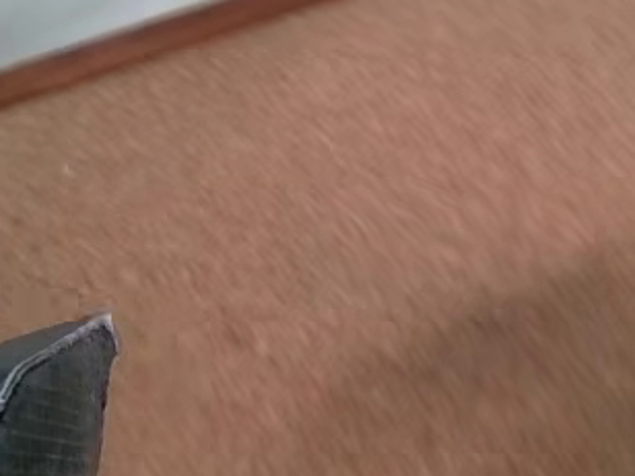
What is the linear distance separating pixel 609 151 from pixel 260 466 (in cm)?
12.5

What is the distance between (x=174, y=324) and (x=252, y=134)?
0.222ft

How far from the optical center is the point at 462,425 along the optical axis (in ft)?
0.59

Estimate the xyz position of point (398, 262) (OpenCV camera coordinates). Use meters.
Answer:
(0.021, 0.007, 0.210)

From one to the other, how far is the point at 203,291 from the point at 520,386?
85 millimetres

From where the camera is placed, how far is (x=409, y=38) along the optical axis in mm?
263

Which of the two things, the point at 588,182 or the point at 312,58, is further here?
the point at 312,58

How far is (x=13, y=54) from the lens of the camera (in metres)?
0.31

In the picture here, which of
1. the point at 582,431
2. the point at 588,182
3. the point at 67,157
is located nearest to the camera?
the point at 582,431

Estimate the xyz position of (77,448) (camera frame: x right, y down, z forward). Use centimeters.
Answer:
(-2.6, 2.2, 8.5)

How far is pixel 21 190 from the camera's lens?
251 mm

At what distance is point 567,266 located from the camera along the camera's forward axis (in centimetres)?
20.0

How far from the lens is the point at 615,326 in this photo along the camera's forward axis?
7.41 inches

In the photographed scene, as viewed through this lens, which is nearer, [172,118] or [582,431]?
[582,431]

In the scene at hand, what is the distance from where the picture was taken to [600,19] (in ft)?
0.83

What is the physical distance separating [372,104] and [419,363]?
9.1cm

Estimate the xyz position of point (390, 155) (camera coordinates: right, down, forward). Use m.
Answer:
(0.021, -0.023, 0.233)

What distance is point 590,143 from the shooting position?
22.4 cm

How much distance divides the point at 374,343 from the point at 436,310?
17 millimetres

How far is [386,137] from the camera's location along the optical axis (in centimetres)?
23.8

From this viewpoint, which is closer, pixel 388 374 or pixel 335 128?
pixel 388 374

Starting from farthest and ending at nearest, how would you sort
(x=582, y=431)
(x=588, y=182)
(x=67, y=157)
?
(x=67, y=157)
(x=588, y=182)
(x=582, y=431)

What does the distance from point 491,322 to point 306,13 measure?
0.446ft
